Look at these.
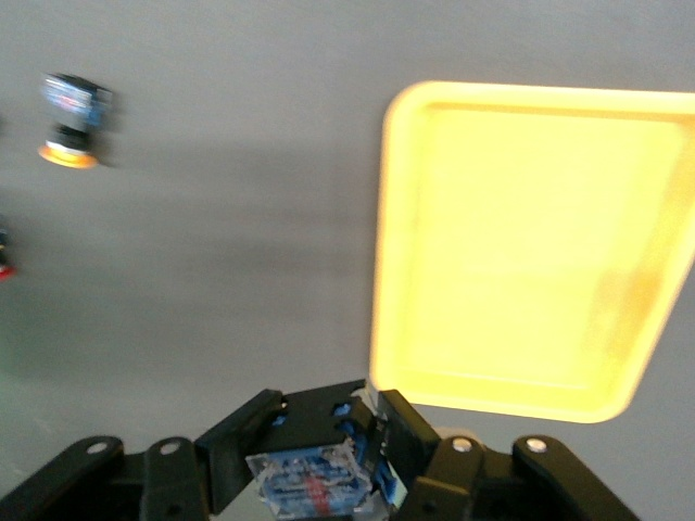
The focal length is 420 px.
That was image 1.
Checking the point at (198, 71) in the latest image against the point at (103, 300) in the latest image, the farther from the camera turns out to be the point at (103, 300) in the latest image.
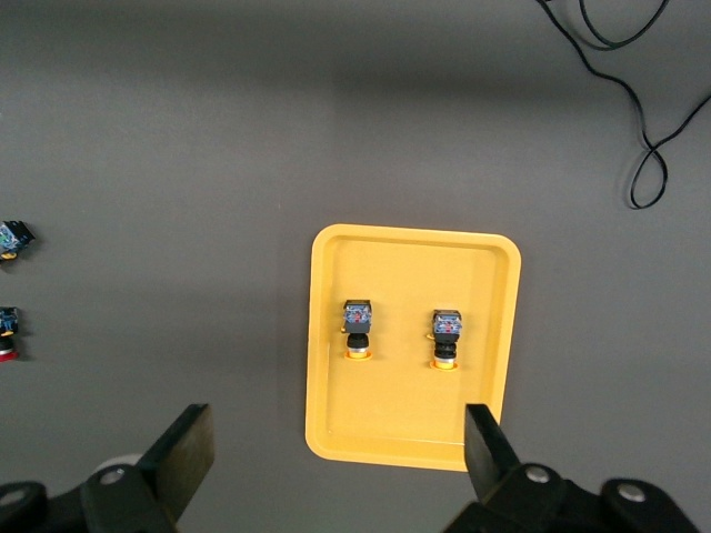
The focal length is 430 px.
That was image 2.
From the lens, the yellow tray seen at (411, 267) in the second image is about fifty-eight centimetres away.
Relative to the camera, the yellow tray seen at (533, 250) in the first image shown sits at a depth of forty centimetres.
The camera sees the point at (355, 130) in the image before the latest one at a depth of thirty-seven centimetres.
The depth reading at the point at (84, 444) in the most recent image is sixty-six centimetres.
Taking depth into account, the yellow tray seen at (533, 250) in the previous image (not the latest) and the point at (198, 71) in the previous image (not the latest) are thirty-five centimetres apart.
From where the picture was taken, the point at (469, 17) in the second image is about fifty-two centimetres away.
